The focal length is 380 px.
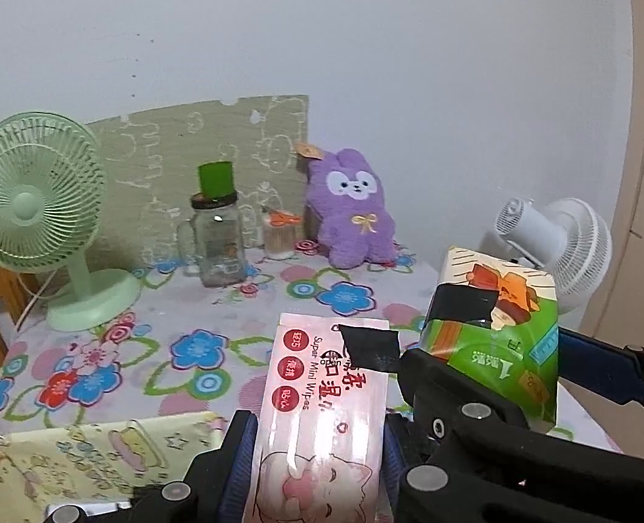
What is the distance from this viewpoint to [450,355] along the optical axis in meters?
0.12

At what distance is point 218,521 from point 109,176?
65.8cm

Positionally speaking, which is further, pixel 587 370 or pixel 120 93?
pixel 120 93

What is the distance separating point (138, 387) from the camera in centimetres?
37.0

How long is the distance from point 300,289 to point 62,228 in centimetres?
35.1

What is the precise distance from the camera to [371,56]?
64.3 centimetres

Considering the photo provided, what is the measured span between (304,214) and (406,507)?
2.276 ft

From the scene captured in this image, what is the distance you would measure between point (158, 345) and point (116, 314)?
0.12m

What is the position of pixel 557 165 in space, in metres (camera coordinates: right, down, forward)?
(0.657, -0.297, 0.894)

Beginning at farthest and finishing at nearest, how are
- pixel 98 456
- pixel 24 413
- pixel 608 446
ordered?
pixel 24 413 > pixel 608 446 > pixel 98 456

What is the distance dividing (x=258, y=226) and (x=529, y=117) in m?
0.72

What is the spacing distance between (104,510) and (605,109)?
1.44m

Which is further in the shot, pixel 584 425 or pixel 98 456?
pixel 584 425

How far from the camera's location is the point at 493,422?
0.222 ft

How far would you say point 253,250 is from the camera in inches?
27.64

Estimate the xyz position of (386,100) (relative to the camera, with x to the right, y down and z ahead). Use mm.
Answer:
(125, -320, 689)

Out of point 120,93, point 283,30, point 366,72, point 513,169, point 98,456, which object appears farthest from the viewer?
point 513,169

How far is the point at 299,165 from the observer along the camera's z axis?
0.69 m

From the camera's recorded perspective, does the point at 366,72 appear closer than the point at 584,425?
No

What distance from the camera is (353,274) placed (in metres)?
0.61

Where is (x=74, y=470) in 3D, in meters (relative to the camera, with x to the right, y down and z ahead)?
(-0.183, 0.144, 0.201)

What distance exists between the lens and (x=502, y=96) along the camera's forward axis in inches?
29.88

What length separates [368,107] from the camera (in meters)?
0.69
